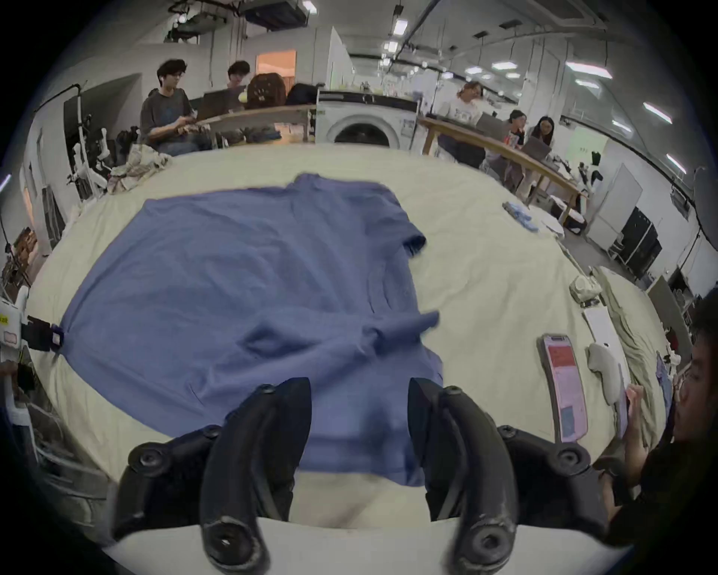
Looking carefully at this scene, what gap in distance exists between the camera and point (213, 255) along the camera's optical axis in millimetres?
250

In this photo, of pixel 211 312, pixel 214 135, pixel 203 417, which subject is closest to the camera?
pixel 203 417

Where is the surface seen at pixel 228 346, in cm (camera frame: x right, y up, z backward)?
(-12.4, -5.6, -17.3)

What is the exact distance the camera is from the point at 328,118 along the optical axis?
0.976 meters

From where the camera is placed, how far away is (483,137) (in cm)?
94.7

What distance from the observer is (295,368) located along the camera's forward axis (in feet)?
0.521

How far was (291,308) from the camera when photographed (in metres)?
0.212

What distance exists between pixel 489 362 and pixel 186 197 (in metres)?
0.641

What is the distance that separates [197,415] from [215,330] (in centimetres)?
8.8

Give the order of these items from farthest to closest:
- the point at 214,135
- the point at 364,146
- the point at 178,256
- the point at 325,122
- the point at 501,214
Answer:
1. the point at 214,135
2. the point at 325,122
3. the point at 364,146
4. the point at 501,214
5. the point at 178,256

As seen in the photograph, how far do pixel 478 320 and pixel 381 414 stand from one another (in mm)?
168

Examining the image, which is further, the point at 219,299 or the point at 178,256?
the point at 178,256

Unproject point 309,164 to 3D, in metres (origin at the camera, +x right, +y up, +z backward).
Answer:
(-0.141, 0.353, -0.534)

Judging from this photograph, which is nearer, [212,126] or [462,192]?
[462,192]

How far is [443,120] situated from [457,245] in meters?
1.204

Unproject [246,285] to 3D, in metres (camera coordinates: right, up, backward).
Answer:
(-0.131, 0.002, -0.226)

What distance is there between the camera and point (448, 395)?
0.080m

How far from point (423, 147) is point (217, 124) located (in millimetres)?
1423

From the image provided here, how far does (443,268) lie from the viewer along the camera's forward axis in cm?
28.9

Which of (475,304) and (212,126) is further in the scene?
(212,126)

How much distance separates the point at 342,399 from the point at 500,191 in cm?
89.3

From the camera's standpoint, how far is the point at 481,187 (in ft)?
2.030

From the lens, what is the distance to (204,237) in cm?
27.2
